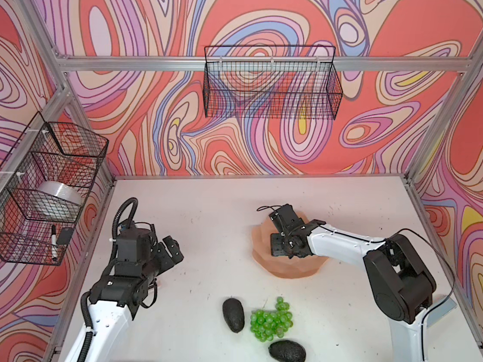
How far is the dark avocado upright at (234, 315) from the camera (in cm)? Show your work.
Physical size ~ 9.6 cm
Endpoints: (229, 297), (238, 333)
Size in pixels = sqrt((238 - 229)**2 + (333 - 297)**2) = 37 px
Focal length ~ 320 px
Distance from the camera = focal length * physical size / size in pixels = 320 * 9.6 / 37 = 83.0 cm
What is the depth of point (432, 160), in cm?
115.8
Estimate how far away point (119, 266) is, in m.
0.598
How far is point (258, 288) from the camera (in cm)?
94.5
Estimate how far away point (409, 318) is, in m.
0.546
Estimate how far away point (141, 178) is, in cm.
126.9
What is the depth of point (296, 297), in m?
0.920
